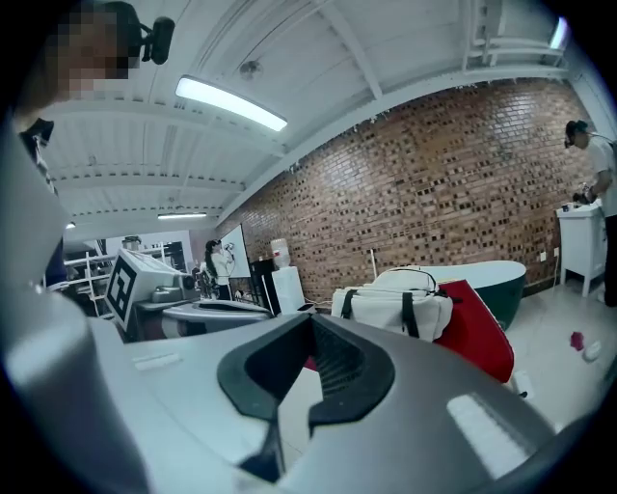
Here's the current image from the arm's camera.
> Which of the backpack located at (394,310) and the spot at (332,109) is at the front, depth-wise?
backpack located at (394,310)
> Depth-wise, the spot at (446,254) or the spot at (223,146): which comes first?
spot at (446,254)
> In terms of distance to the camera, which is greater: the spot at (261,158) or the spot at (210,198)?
spot at (210,198)
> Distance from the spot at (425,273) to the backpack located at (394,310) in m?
0.41
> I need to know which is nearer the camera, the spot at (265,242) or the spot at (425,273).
spot at (425,273)
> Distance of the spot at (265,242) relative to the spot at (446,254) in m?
2.78
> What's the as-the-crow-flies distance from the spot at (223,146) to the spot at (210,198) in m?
1.90
